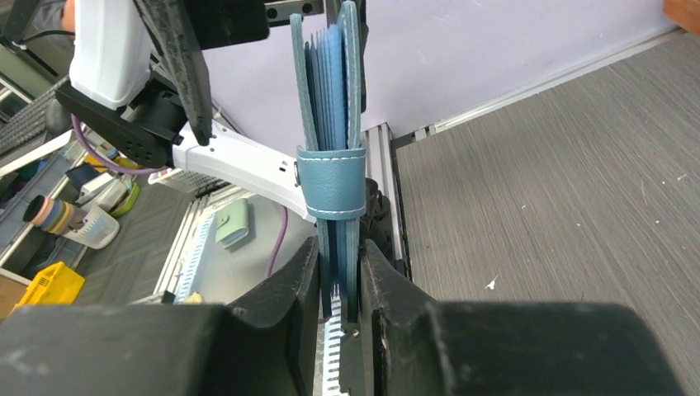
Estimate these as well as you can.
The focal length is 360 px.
**Checking: how far is the surface at 500,23 from the surface at 82,103?**
61.9 centimeters

**If I'm looking through this camera, how far away is the surface at 612,48?**
62.4 centimeters

**The surface at 440,84 is it farther from camera than the surface at 295,374? Write 1 for yes and 0 for no.**
1

**Report the depth value at the surface at 659,310.**
34.1 centimeters

